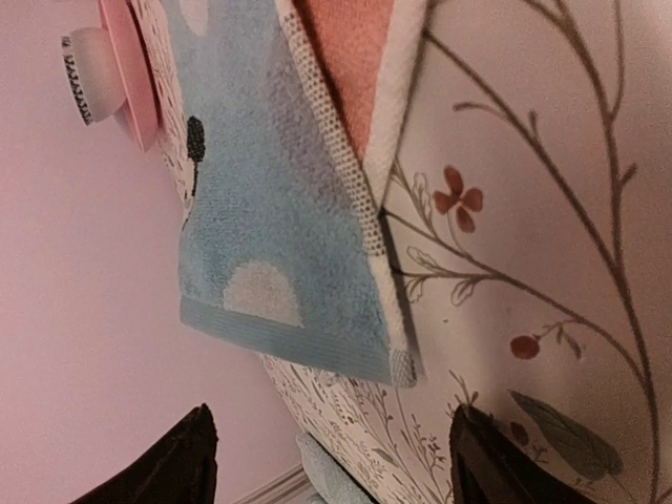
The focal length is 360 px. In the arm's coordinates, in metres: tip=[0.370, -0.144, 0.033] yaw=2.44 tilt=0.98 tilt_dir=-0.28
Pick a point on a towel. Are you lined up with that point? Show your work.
Towel: pixel (334, 485)
Going straight down, the gripper lands at: (396, 383)
Gap right in the image ≈ -0.015 m
Gap up in the image ≈ -0.305 m
Image right, in the arm's axes = (cos(yaw), sin(yaw)) = (cos(2.44), sin(2.44)) = (-0.764, 0.645)
Image up, in the arm's axes = (-sin(yaw), cos(yaw)) = (-0.645, -0.764)
Move = gap right × image right + gap up × image up = -0.015 × (-0.764, 0.645) + (-0.305) × (-0.645, -0.764) = (0.208, 0.223) m
Target = tip + move = (0.370, -0.144) + (0.208, 0.223) = (0.578, 0.079) m
Length of the move = √(0.208² + 0.223²) = 0.305 m
Lined up (within 0.02 m)? 0.305 ≥ 0.02, so no
